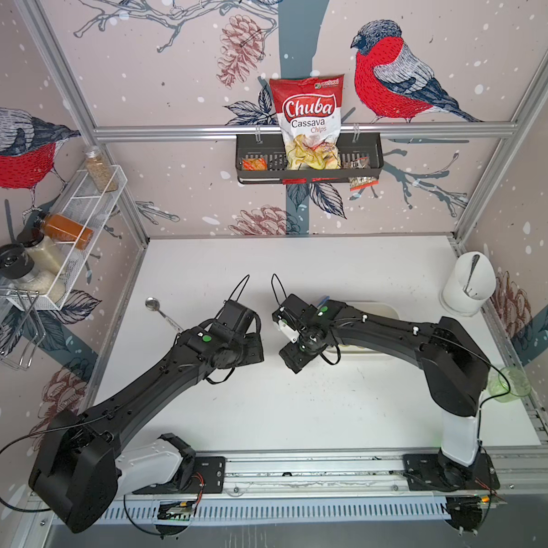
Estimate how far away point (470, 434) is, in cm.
56.6
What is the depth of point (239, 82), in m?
0.873
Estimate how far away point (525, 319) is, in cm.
94.7
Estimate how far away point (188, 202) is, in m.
1.159
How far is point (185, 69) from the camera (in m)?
0.843
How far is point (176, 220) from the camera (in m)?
1.218
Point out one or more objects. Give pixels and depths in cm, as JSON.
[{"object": "clear spice jar", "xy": [102, 168], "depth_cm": 85.8}, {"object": "orange spice bottle", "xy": [56, 226], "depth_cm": 72.0}, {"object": "small snack packet", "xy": [354, 183], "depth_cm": 91.3}, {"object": "Chuba cassava chips bag", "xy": [308, 108], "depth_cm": 82.0}, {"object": "white wire spice rack", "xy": [45, 279], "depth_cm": 64.4}, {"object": "black lid spice jar", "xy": [16, 262], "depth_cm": 58.4}]
